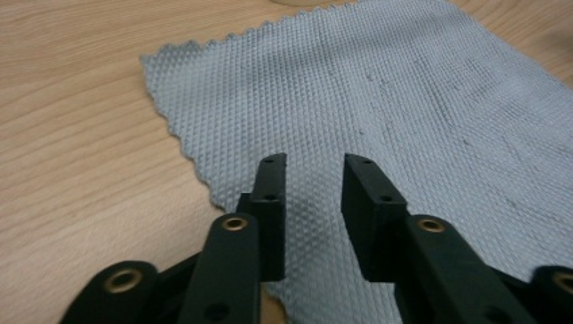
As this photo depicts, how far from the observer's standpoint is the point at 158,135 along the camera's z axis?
0.436ft

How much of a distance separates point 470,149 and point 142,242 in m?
0.162

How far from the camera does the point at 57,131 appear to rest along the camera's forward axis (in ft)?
0.411

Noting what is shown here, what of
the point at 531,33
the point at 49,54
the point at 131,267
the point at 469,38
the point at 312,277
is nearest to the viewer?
the point at 131,267

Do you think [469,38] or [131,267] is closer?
[131,267]

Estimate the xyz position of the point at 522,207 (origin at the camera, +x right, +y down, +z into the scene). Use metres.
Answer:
(0.114, 0.022, 0.140)

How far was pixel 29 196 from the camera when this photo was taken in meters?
0.110

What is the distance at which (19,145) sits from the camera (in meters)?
0.119

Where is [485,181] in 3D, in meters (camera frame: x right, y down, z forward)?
(0.099, 0.010, 0.145)

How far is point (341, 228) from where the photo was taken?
107 millimetres

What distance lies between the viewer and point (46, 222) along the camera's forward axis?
10.7 cm

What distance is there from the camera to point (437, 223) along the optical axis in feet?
0.219

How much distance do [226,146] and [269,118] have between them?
1.04 inches

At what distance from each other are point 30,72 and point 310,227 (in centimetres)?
14.9

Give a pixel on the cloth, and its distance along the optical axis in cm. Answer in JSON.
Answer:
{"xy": [379, 107], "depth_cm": 15.9}

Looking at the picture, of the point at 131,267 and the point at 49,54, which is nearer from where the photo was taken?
the point at 131,267

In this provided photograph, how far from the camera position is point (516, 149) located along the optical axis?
160mm

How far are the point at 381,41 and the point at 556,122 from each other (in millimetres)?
117
